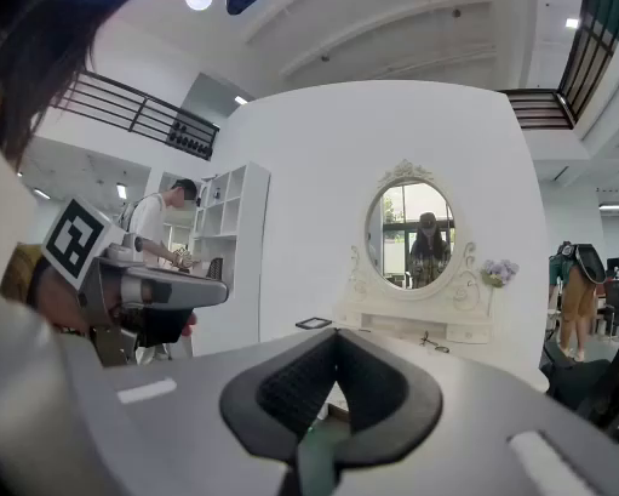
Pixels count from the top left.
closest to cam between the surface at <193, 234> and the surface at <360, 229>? Going with the surface at <360, 229>.
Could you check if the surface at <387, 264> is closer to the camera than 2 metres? yes
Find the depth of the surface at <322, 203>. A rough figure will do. Depth: 1.2 metres.
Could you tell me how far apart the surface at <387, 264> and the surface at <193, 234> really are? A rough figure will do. Looks like 2.2 metres.
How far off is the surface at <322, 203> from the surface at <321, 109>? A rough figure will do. Just about 0.9 metres.
